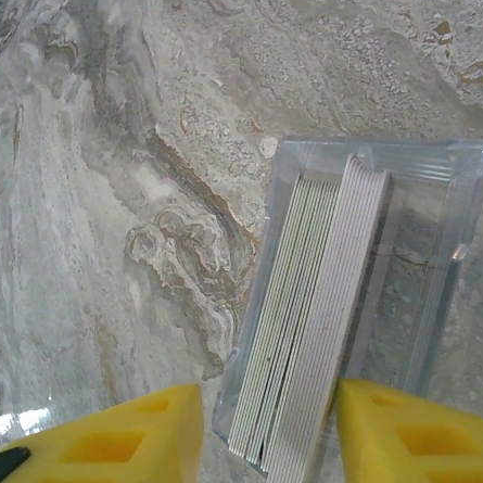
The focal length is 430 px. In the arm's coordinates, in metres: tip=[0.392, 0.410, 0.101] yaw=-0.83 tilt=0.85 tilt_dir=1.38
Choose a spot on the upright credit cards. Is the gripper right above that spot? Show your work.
Upright credit cards: pixel (313, 305)
Where the gripper would land: (291, 395)
Offset right in the picture ≈ 0.007 m
Offset up in the picture ≈ 0.021 m
Picture right, in the arm's axes = (cos(yaw), sin(yaw)) = (cos(-0.83), sin(-0.83)) = (0.675, -0.738)
Picture up, in the arm's axes = (-sin(yaw), cos(yaw)) = (0.738, 0.675)
Move = offset right * picture right + offset up * picture up = 0.007 * (0.675, -0.738) + 0.021 * (0.738, 0.675) = (0.020, 0.009) m
Goal = tip + move = (0.392, 0.410) + (0.020, 0.009) = (0.412, 0.419) m
Distance to move = sqrt(0.020^2 + 0.009^2) = 0.022 m
Lined up (within 0.02 m)? 0.022 >= 0.02, so no
